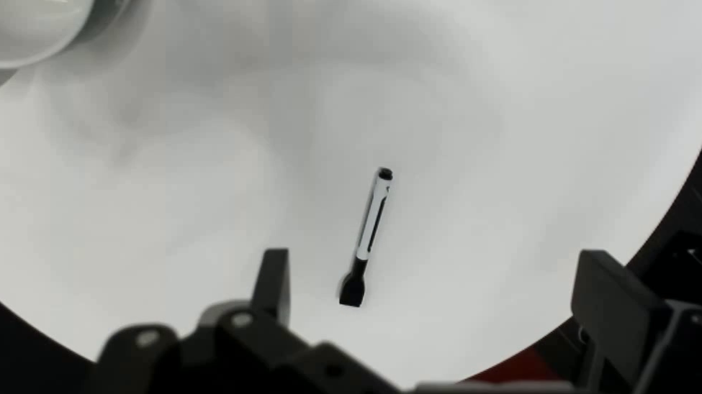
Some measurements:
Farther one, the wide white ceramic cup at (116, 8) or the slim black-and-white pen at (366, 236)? the slim black-and-white pen
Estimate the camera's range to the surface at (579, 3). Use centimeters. about 34 cm
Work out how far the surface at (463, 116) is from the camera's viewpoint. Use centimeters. about 37 cm
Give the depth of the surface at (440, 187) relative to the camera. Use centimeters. about 39 cm
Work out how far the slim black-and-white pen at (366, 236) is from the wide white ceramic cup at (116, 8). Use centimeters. about 23 cm
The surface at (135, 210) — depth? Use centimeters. about 40 cm
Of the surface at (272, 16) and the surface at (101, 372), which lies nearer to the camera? the surface at (101, 372)
